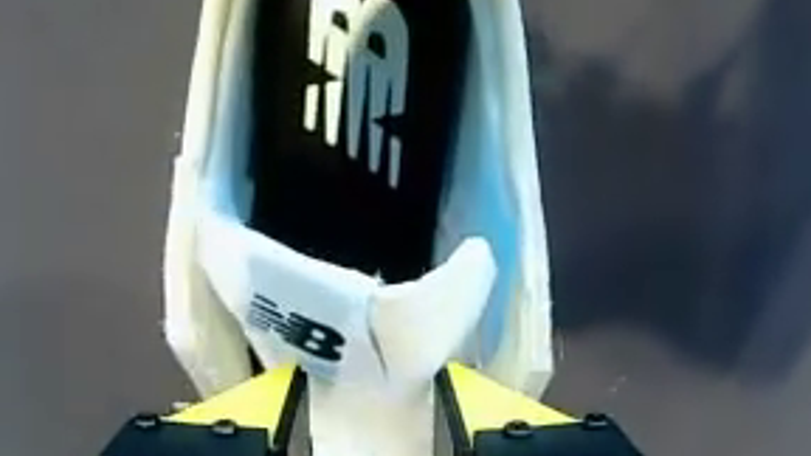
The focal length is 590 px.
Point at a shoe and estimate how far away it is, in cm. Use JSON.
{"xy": [299, 271], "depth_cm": 10.4}
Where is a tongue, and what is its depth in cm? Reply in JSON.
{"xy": [356, 330], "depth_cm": 10.7}
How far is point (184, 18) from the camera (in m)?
0.210
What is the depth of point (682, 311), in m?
0.214
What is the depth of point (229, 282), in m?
0.109
